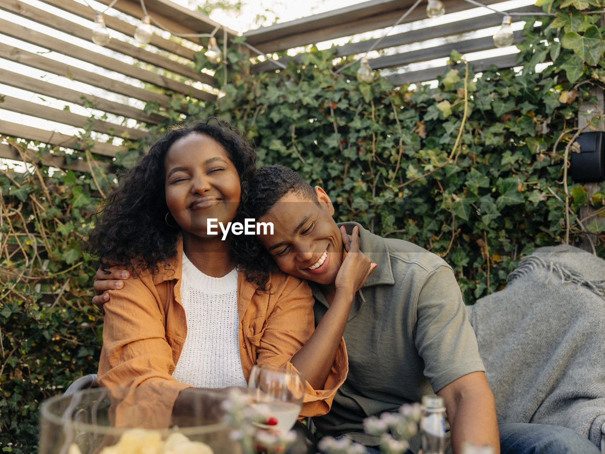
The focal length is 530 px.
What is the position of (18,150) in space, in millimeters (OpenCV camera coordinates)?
(-1485, -402, 2752)

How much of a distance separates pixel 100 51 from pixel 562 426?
10.2ft

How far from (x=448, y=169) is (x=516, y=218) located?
41 cm

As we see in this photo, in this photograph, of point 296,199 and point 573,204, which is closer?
point 296,199

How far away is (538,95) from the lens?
2.62 meters

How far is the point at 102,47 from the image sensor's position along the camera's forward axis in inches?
129

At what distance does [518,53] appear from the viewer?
2.69 meters

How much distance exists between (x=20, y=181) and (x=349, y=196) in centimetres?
179

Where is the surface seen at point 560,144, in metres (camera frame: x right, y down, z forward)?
(1.26, -0.40, 2.62)

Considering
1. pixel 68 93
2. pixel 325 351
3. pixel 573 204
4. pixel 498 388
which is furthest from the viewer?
pixel 68 93

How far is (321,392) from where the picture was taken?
155 centimetres

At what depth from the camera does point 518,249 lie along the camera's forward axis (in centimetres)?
274

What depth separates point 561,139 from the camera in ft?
8.56

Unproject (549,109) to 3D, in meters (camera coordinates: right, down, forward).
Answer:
(1.18, -0.56, 2.56)

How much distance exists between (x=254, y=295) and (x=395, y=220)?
1.46 m

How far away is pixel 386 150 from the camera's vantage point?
3045mm

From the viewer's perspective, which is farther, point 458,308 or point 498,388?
point 498,388

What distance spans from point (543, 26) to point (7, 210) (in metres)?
2.80

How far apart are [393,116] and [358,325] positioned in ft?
5.36

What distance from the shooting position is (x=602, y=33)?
2.41m

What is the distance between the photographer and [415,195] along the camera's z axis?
2.95 m

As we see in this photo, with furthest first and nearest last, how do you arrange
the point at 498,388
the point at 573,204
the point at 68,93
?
the point at 68,93 > the point at 573,204 > the point at 498,388

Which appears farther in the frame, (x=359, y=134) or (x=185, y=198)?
(x=359, y=134)
